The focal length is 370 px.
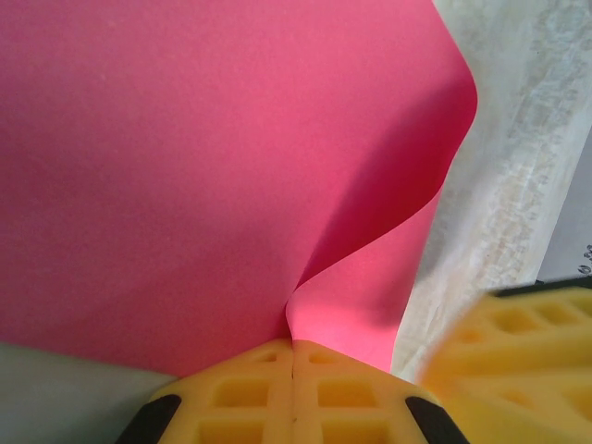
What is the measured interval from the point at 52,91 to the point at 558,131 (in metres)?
0.329

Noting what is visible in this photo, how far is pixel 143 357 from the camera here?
2.49 inches

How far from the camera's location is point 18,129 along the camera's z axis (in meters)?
0.042

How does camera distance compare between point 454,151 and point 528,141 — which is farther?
point 528,141

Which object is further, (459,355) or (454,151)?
(454,151)

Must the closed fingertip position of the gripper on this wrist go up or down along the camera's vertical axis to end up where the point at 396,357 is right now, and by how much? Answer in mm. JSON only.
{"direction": "down", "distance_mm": 25}

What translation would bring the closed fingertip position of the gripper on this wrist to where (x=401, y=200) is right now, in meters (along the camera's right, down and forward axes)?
(0.034, -0.042, 0.019)

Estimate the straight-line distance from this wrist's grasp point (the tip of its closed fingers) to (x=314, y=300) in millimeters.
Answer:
16

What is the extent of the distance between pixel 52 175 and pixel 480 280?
0.823 ft

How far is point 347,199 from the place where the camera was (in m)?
0.091

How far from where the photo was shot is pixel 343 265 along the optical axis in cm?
10.0

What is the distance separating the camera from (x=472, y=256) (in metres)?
0.202

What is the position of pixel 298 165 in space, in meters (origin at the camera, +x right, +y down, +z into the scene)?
(0.002, -0.012, 0.075)

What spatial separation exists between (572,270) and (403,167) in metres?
0.590

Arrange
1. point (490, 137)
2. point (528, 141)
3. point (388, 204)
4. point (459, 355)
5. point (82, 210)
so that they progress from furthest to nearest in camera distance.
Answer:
point (528, 141) > point (490, 137) > point (388, 204) > point (459, 355) > point (82, 210)

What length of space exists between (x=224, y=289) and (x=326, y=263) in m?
0.031

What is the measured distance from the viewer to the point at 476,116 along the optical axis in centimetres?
13.9

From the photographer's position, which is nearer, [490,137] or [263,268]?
[263,268]

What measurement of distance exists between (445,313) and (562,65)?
6.48 inches

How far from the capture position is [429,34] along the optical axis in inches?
3.68

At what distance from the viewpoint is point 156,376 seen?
6.5 centimetres

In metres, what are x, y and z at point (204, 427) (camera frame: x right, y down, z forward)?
(-0.014, 0.032, 0.058)

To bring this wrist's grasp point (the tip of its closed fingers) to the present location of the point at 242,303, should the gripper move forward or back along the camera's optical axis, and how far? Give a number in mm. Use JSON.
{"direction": "back", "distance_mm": 17}

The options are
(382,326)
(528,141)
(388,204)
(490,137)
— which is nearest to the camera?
(388,204)

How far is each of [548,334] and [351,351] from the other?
61 mm

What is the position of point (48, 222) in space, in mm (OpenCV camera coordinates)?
(-32, 0, 47)

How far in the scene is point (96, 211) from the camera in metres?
0.051
